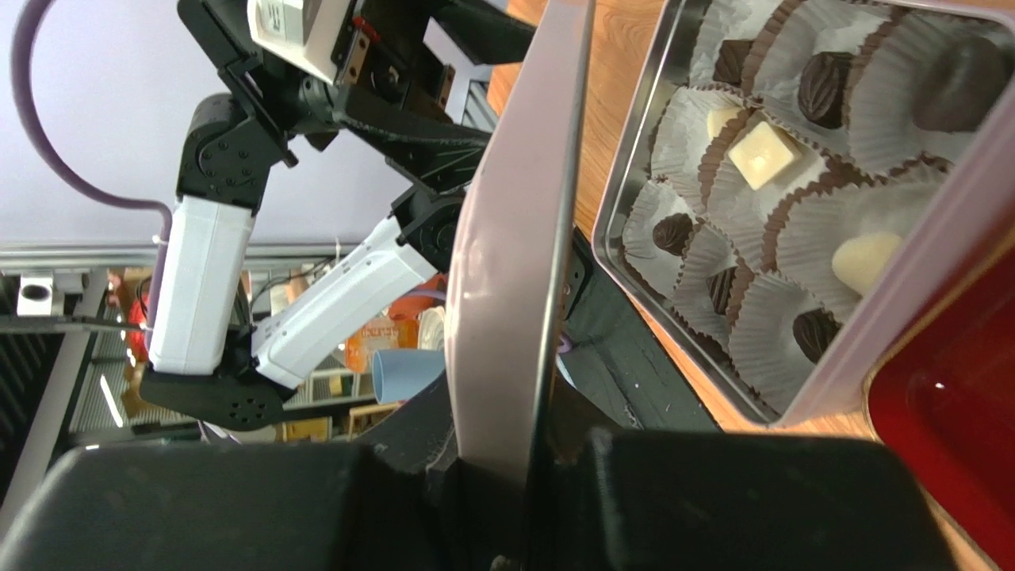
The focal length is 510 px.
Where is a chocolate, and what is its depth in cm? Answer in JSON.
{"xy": [826, 70], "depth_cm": 24.5}
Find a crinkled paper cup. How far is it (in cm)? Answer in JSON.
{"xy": [851, 212], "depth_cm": 23.0}
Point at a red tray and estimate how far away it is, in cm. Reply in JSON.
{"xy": [942, 387], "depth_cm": 21.9}
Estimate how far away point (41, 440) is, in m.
3.542
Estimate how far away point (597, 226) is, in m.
0.377
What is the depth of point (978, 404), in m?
0.207
